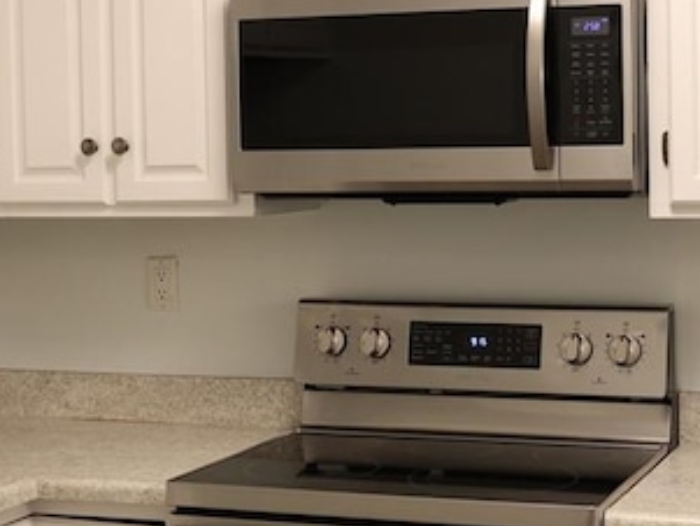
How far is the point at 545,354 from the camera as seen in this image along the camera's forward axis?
3084 millimetres

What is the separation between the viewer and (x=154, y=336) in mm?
3525

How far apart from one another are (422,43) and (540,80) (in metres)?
0.26

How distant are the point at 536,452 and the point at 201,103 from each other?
90cm

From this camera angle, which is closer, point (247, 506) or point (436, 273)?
point (247, 506)

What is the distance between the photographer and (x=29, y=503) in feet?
9.59

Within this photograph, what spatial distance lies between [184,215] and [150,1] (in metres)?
0.41

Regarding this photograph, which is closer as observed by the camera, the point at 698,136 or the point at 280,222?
the point at 698,136

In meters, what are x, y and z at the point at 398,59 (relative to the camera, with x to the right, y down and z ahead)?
(0.09, -0.36, 2.87)

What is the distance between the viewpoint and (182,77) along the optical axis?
10.1 ft

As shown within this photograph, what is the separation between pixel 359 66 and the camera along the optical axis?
2.90 m

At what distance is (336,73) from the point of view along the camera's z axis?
2.92 m

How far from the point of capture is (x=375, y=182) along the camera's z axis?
290cm

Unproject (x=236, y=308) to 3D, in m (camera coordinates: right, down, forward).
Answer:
(-0.24, 0.09, 3.45)

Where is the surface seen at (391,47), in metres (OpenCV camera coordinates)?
(0.07, -0.38, 2.87)

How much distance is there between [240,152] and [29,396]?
37.7 inches

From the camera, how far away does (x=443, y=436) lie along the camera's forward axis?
3.16 metres

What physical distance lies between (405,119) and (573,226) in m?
0.47

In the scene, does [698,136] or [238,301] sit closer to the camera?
[698,136]

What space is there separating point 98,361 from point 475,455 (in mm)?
981

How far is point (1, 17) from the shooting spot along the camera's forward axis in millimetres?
3202
